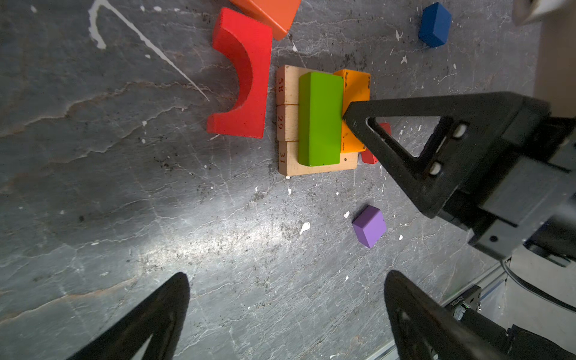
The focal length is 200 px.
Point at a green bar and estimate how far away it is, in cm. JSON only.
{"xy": [319, 118], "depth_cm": 14.2}
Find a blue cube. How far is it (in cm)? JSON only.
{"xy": [434, 25], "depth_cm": 21.2}
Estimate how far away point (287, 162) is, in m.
0.15
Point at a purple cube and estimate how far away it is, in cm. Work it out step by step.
Location: (369, 226)
Edges: (357, 238), (380, 210)
Size in pixels = √((380 − 357)² + (238 − 210)²) = 36 px
Real size ≈ 3.7 cm
Distance from the camera = focal length × real size / size in pixels = 200 × 3.7 / 36 = 20.6 cm
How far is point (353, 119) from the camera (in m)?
0.14
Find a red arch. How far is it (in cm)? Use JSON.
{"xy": [249, 78], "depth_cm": 11.9}
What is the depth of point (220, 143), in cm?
14.0
